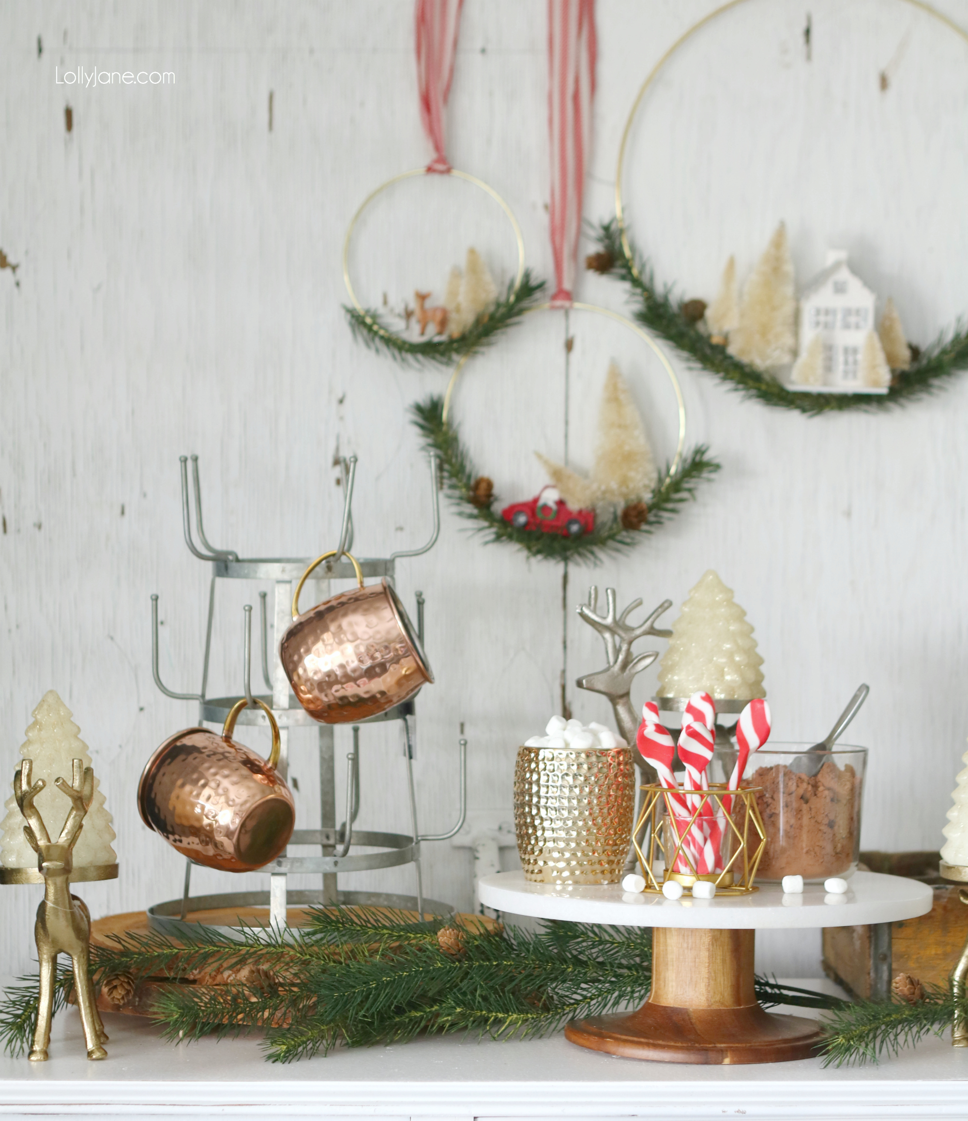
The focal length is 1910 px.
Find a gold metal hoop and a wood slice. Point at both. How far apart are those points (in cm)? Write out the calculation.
Gold metal hoop: pixel (625, 323), depth ≈ 160.4 cm
Wood slice: pixel (193, 977), depth ≈ 130.3 cm
Gap in the image plane ≈ 57.8 cm
Depth gap = 160.4 − 130.3 = 30.1 cm
Distance = √(gap in the image plane² + depth gap²) = √(57.8² + 30.1²) = 65.2 cm
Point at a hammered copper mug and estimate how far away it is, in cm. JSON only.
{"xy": [353, 652], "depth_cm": 127.2}
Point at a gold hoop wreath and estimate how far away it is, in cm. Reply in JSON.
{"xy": [550, 514], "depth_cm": 156.5}
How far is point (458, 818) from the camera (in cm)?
158.6
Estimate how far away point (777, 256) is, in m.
1.586
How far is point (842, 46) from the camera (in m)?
1.617
